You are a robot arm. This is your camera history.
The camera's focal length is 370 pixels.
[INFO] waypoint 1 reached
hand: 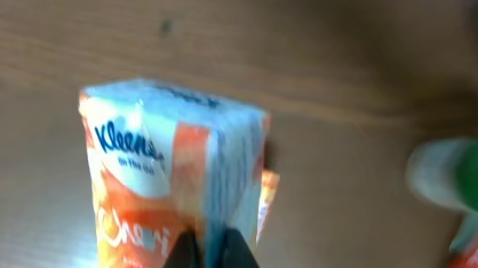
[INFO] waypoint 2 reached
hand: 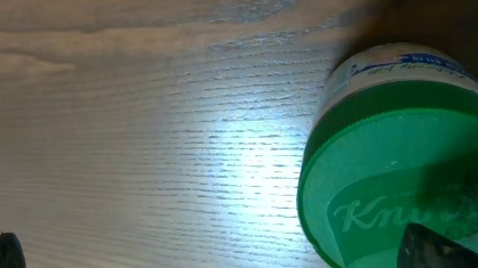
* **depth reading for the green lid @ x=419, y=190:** 4.3 inches
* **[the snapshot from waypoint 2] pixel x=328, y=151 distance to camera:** 4.4 inches
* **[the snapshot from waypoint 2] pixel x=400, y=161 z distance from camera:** 4.2 inches
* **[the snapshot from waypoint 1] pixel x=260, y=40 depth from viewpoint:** 15.2 inches
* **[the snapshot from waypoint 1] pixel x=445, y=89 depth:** 15.9 inches
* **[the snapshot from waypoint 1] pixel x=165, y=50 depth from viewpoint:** 14.7 inches
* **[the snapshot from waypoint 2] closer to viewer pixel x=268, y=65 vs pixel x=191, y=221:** pixel x=268, y=65
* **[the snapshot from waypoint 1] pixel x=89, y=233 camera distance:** 14.0 inches
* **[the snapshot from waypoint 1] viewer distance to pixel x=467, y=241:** 15.1 inches
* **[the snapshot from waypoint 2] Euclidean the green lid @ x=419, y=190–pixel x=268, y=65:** 4.1 inches
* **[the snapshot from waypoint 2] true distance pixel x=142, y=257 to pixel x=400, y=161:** 8.9 inches
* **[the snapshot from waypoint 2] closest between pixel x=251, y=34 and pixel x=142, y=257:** pixel x=251, y=34
